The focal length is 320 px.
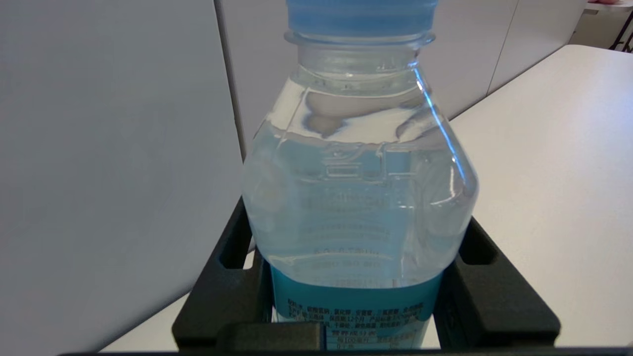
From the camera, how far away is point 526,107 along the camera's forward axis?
0.466m

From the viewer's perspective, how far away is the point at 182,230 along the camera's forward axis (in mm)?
205

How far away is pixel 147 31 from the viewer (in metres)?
0.143

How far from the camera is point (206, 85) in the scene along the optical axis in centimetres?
17.4

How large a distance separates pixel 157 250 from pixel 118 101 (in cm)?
9.6

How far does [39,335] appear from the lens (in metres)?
0.170

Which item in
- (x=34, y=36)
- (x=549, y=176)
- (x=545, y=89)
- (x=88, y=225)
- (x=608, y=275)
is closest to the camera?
(x=34, y=36)

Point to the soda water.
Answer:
(358, 187)

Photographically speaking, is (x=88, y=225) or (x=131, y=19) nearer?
(x=131, y=19)

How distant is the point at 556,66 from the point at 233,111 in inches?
26.75

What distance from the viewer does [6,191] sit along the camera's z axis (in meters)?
0.133

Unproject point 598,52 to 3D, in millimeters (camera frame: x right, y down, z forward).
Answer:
(591, -277, 676)

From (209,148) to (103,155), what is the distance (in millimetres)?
55

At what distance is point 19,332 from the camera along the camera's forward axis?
0.162 m

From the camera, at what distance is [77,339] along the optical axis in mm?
187

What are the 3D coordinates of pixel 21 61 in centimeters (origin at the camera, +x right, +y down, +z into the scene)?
(-11.3, -4.6, 11.9)

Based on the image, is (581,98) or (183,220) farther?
(581,98)
